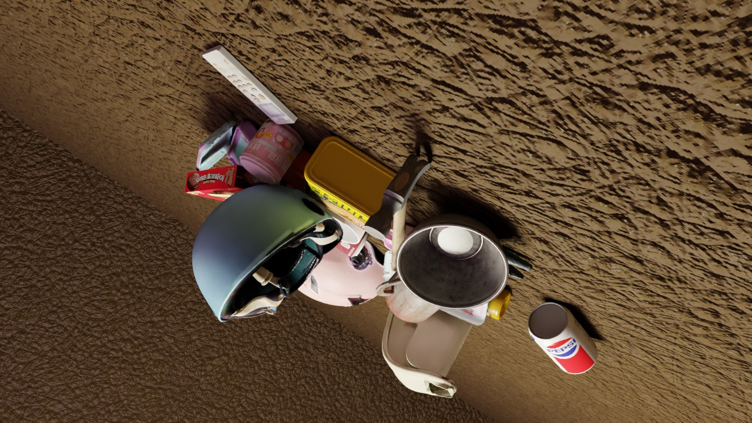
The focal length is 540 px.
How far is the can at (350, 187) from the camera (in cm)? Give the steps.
Opposite edges: (307, 162), (380, 208)
Real size ≈ 12.0 cm
Apparent size = sqrt((380 - 307)^2 + (208 - 162)^2) = 86 px
Distance = focal length * real size / apparent size = 540 * 12.0 / 86 = 75.3 cm
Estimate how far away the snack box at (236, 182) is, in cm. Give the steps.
Opposite edges: (184, 189), (302, 174)
Real size ≈ 20.8 cm
Apparent size = sqrt((302 - 184)^2 + (189 - 174)^2) = 119 px
Distance = focal length * real size / apparent size = 540 * 20.8 / 119 = 94.4 cm
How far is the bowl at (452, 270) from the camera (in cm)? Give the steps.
Opposite edges: (398, 263), (507, 263)
Real size ≈ 14.7 cm
Apparent size = 507 - 398 = 109 px
Distance = focal length * real size / apparent size = 540 * 14.7 / 109 = 72.8 cm
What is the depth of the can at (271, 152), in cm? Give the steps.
Opposite edges: (289, 125), (254, 176)
Real size ≈ 9.0 cm
Apparent size = sqrt((289 - 254)^2 + (176 - 125)^2) = 62 px
Distance = focal length * real size / apparent size = 540 * 9.0 / 62 = 78.4 cm
